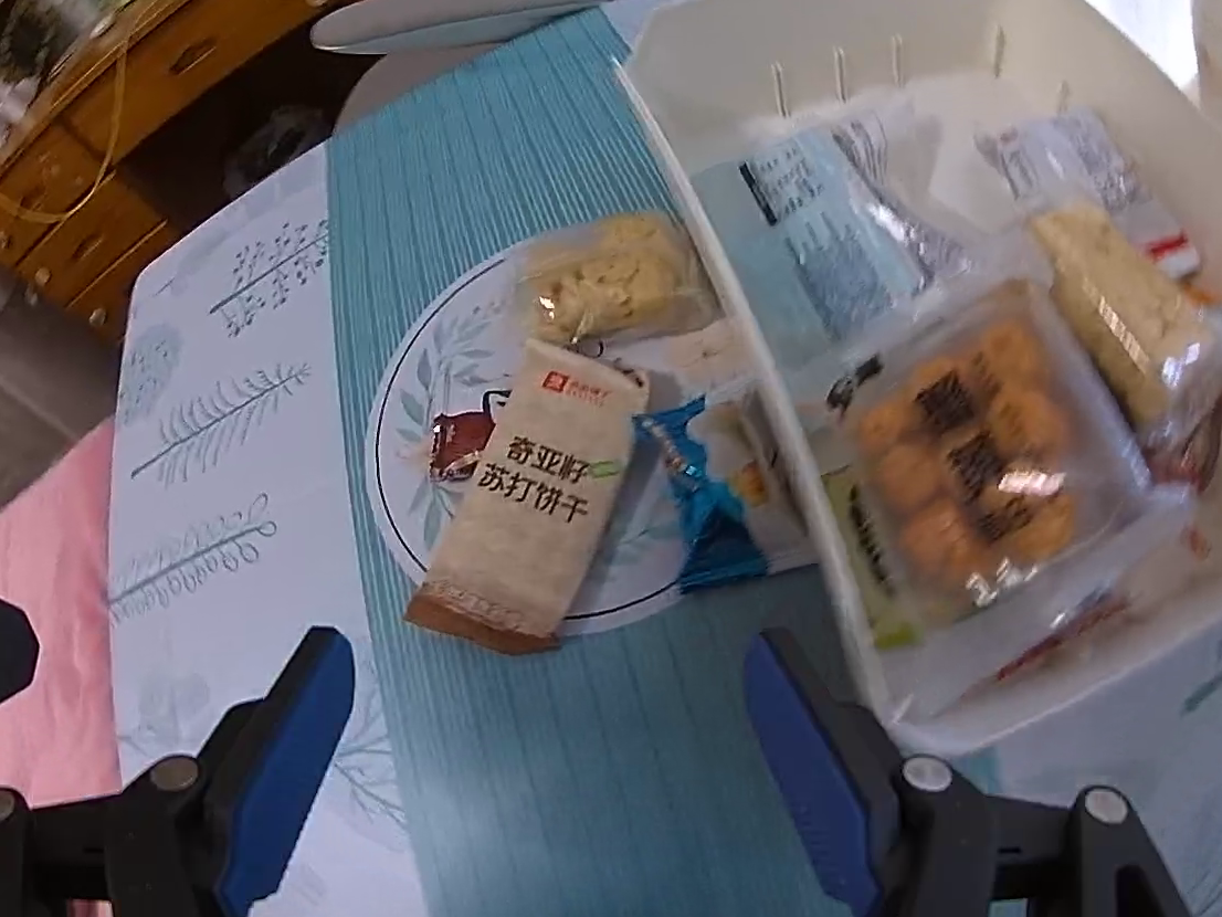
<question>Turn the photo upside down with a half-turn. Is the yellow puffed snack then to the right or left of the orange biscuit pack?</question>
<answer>right</answer>
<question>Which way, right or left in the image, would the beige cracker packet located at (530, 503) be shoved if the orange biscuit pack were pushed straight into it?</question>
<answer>left</answer>
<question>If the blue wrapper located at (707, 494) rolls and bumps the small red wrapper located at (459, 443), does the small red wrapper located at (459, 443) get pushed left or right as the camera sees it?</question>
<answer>left</answer>
